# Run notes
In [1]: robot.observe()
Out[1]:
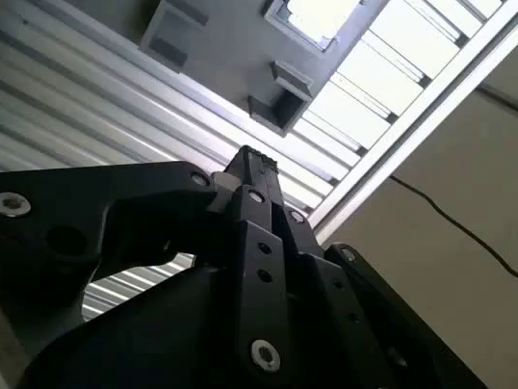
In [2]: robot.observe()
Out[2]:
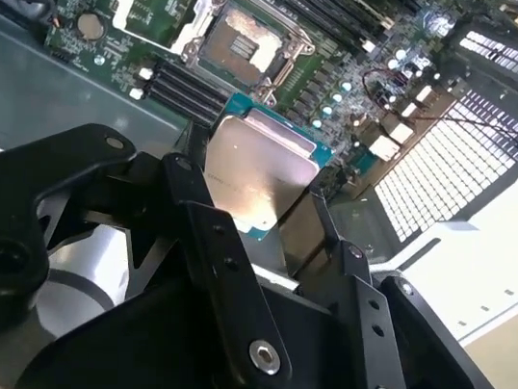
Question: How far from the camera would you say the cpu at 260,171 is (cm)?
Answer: 14.0

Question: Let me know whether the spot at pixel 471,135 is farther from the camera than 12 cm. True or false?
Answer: True.

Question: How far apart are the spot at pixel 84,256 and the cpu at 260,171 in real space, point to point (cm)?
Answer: 30.2

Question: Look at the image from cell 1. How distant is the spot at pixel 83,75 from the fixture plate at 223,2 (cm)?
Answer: 13.0

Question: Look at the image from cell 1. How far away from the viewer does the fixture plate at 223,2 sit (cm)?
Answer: 27.6

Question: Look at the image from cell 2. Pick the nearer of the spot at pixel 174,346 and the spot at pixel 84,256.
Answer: spot at pixel 174,346

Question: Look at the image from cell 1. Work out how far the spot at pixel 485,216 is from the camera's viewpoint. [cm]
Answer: 140.8

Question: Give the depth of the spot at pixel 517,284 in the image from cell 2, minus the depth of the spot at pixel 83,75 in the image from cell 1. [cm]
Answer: 22.6

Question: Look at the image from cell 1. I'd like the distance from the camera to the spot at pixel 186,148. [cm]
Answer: 34.9

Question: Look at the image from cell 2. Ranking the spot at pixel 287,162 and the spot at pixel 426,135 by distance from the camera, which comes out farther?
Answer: spot at pixel 426,135

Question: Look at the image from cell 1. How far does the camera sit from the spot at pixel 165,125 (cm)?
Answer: 33.5

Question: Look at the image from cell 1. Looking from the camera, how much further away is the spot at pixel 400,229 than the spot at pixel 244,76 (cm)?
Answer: 120.8

